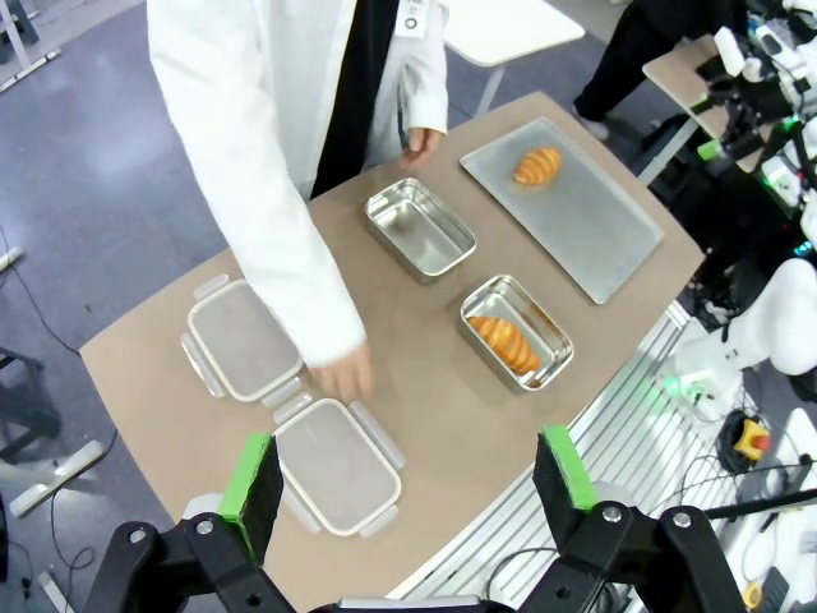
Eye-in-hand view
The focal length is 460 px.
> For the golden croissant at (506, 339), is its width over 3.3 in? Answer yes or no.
No.
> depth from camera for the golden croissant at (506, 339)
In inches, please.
Roughly 29 in.
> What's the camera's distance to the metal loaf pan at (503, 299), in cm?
Roughly 80 cm.
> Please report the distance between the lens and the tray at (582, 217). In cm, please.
Roughly 93 cm.
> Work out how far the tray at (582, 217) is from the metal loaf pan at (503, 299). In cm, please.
Roughly 30 cm.
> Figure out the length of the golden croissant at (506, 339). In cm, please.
Roughly 12 cm.
